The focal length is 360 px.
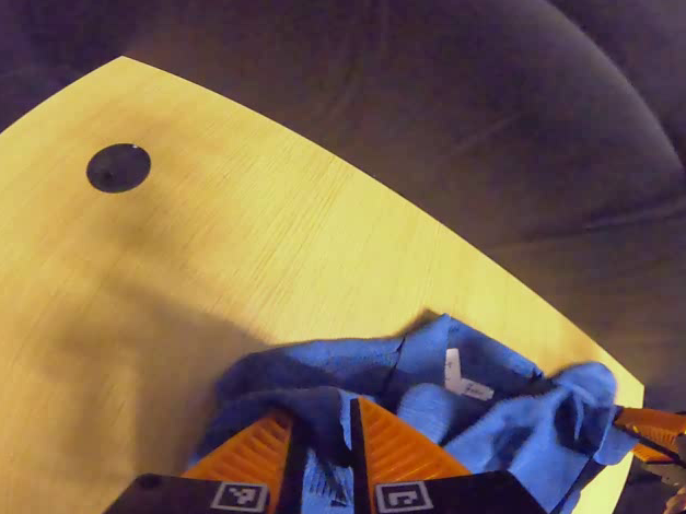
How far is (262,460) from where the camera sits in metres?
0.085

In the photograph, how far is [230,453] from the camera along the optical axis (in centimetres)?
8.8

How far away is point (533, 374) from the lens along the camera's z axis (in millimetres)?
235

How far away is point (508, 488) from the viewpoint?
61mm

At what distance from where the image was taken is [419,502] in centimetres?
6.0

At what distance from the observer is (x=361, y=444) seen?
9.8 centimetres

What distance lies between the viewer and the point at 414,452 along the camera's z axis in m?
0.091

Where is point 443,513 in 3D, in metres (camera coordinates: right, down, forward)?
(0.023, 0.063, 0.055)

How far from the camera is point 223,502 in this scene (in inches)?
2.30

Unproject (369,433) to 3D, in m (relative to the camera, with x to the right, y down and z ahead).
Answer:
(0.010, 0.068, 0.105)

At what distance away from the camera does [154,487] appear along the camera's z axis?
0.059 m

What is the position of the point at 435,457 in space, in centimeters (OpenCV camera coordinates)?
(2.9, 6.8, 8.7)
